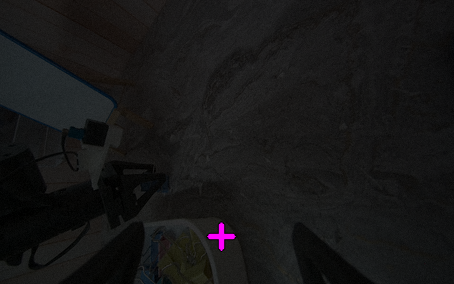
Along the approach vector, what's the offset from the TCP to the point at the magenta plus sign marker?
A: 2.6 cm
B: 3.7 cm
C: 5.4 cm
C
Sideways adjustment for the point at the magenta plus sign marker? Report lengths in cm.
Right by 0.3 cm
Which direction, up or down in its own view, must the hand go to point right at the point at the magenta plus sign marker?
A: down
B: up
A
